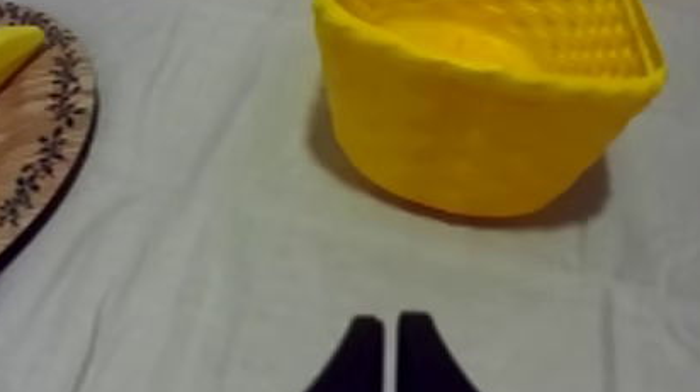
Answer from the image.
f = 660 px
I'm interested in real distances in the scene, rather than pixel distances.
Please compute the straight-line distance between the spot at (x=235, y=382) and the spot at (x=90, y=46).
27.2 cm
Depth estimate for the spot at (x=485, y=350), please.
30.2 cm
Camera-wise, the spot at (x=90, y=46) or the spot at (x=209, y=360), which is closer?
the spot at (x=209, y=360)
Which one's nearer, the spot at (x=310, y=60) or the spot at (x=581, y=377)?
the spot at (x=581, y=377)
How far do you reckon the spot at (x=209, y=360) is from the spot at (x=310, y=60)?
23.1 cm
